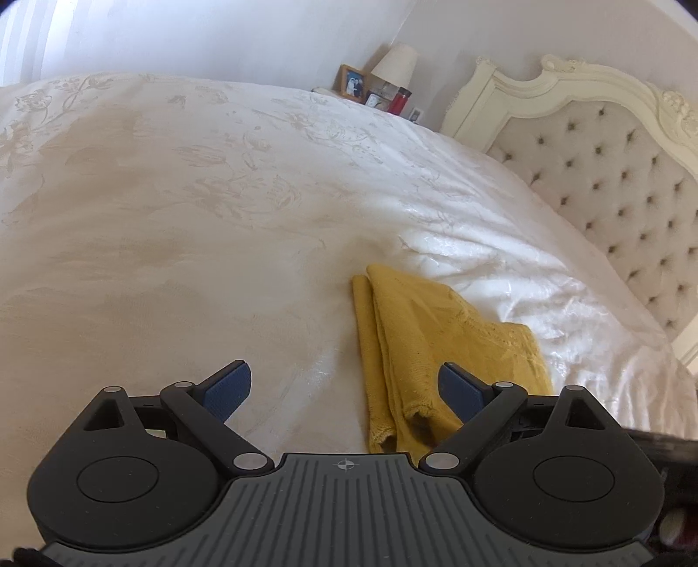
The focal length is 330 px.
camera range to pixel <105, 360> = 13.6 cm
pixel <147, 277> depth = 18.3 cm
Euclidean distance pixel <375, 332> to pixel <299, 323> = 5.8 cm
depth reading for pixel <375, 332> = 23.9 cm
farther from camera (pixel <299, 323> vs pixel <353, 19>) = pixel <353, 19>
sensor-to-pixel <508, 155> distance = 122.3 cm
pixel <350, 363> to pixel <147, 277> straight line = 14.8 cm
